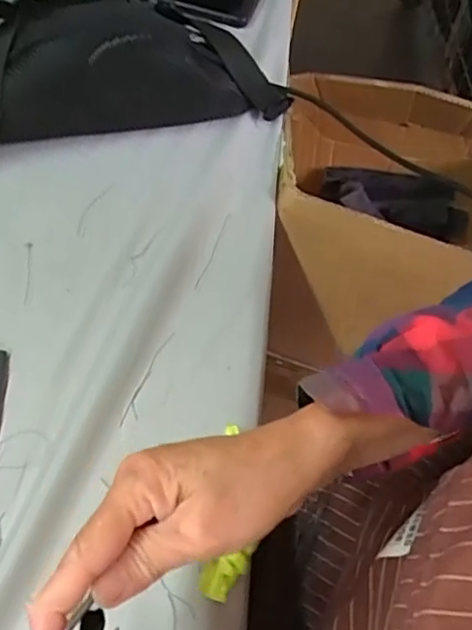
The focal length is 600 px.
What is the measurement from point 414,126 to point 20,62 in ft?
2.097

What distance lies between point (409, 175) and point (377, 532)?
0.776 m

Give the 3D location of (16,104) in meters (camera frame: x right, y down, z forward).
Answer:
(-0.185, -0.178, 0.506)

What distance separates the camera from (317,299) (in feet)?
1.901

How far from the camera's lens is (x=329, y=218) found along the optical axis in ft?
1.656

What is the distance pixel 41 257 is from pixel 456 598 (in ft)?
1.269

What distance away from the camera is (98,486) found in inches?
15.34

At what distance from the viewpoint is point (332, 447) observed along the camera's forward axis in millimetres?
273

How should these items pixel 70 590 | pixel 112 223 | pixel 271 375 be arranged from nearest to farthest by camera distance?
pixel 70 590 < pixel 112 223 < pixel 271 375

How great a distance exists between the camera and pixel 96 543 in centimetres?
24.7

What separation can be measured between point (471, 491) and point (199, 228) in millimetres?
328

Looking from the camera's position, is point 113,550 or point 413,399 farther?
point 413,399

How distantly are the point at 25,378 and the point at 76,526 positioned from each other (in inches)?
4.37

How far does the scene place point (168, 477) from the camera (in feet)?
0.843

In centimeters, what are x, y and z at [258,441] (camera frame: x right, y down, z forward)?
(1.0, 5.7, 27.0)

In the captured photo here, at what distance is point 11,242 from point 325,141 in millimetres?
672

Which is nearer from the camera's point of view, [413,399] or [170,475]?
[170,475]

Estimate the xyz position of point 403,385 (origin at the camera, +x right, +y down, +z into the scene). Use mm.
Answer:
(84, 35, 298)

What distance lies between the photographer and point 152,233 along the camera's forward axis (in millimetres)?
493

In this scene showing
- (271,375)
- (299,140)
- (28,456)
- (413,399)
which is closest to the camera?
(413,399)

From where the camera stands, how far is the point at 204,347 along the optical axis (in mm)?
446

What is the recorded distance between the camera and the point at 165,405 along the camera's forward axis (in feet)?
1.385

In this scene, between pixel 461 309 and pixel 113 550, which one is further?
pixel 461 309
